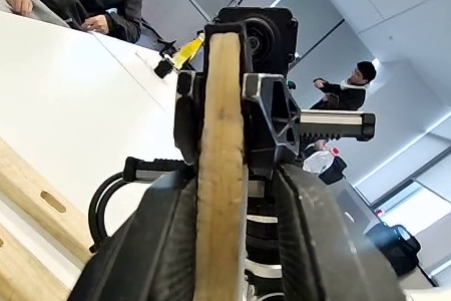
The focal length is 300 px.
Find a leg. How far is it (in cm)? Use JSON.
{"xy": [221, 204], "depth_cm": 8.2}
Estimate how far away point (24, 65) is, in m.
0.50
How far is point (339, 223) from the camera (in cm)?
6.5
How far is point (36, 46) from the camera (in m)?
0.57
